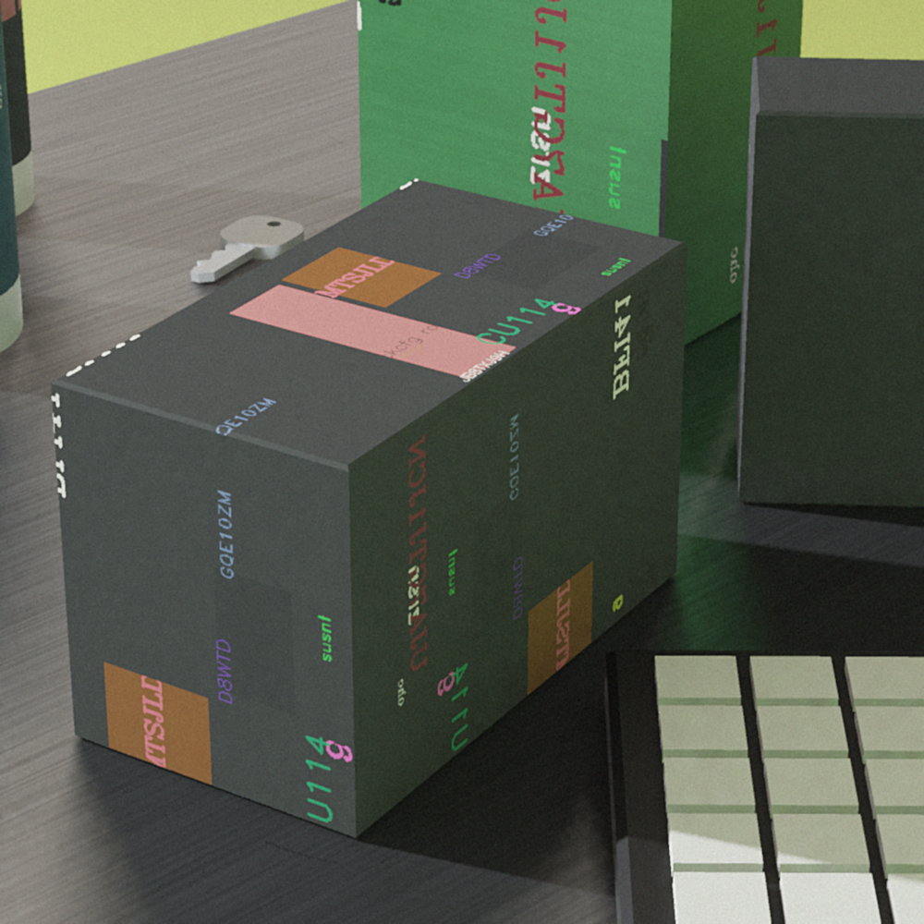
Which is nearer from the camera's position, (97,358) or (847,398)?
(97,358)

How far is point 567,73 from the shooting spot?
76.3 centimetres

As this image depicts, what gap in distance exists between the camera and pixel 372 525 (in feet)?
1.837

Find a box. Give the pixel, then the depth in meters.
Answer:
[370,495], 0.557 meters

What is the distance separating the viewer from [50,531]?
0.696 meters

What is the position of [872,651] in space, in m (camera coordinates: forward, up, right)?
(0.619, -0.038, 0.083)

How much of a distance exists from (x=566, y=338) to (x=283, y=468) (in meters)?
0.077

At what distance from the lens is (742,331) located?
2.349 feet

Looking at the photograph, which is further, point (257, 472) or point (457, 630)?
point (457, 630)

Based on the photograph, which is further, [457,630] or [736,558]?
[736,558]

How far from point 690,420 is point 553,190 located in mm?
75

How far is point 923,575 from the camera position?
677 millimetres

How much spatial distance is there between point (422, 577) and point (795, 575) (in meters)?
0.126

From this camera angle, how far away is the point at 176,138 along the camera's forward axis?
921mm

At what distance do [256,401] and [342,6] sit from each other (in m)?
0.481

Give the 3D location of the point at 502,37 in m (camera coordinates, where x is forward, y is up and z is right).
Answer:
(0.772, 0.107, 0.010)

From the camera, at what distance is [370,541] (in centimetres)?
56.1

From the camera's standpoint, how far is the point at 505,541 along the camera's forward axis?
1.986ft
